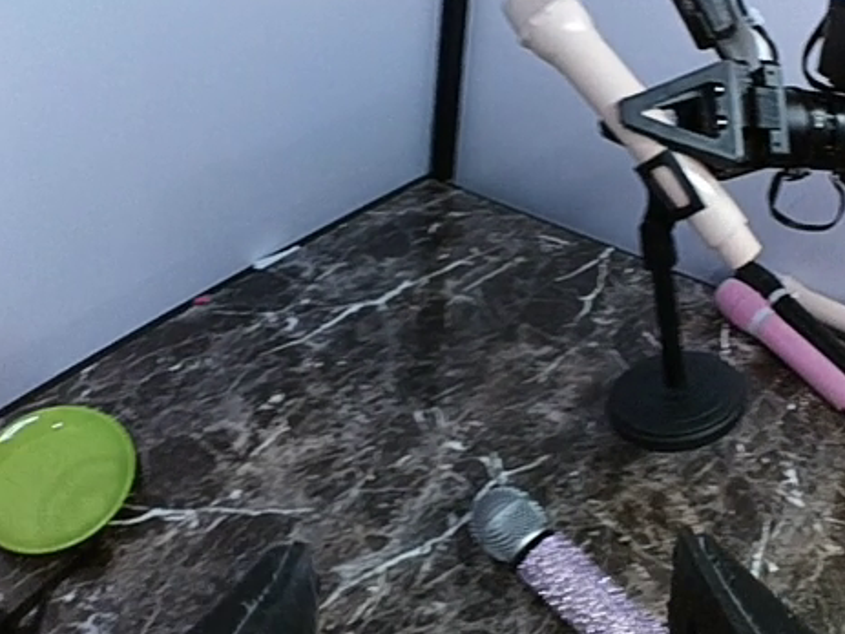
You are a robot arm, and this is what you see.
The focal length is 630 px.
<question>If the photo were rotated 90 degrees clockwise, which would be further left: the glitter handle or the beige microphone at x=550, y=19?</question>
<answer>The glitter handle.</answer>
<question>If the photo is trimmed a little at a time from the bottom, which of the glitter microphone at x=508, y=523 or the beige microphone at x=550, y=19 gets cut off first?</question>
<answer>The glitter microphone.</answer>
